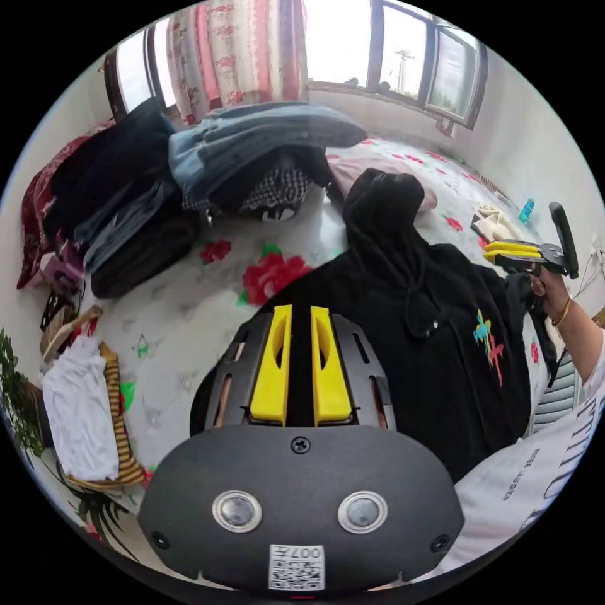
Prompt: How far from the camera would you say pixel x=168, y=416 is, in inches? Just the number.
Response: 12.6

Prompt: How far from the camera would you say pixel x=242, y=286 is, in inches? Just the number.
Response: 19.0

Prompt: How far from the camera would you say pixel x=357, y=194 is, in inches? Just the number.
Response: 19.4

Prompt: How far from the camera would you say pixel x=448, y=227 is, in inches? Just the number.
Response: 24.6

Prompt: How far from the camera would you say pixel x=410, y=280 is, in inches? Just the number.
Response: 17.4

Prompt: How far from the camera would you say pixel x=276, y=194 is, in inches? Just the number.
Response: 18.8

